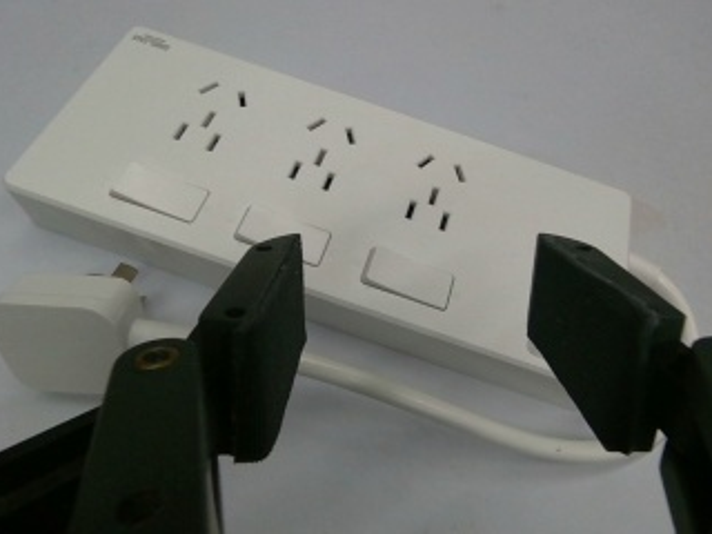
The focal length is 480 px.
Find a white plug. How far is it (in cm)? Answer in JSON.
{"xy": [54, 323], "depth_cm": 13.0}
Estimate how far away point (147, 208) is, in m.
0.158
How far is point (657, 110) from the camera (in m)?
0.255
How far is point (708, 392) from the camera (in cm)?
6.5
